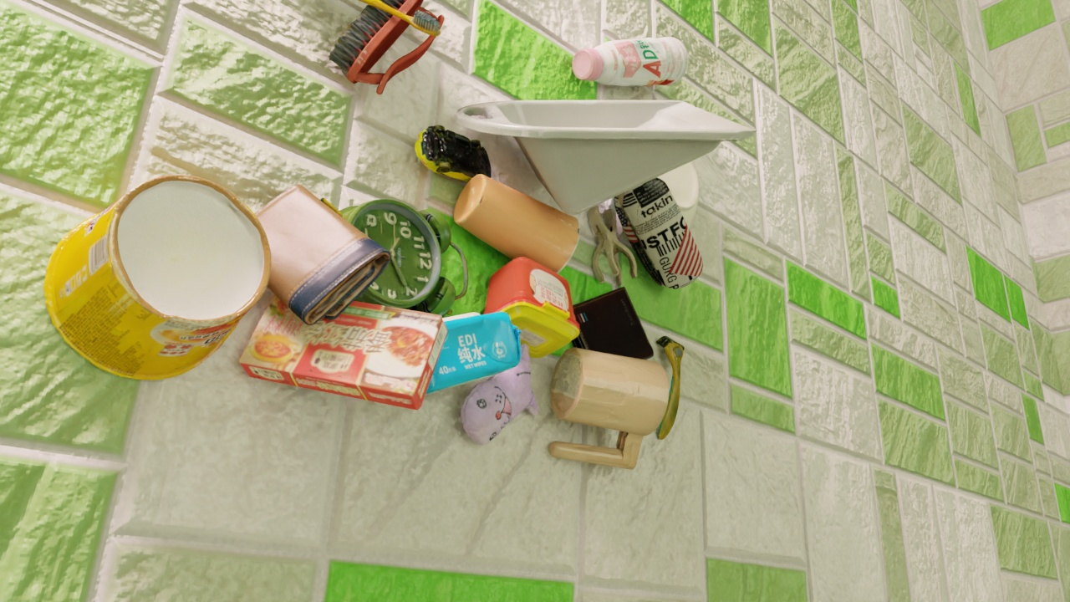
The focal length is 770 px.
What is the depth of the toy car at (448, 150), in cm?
82.1
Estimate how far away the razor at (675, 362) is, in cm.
96.9
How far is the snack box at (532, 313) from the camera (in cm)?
80.9
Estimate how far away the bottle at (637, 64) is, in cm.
106.4
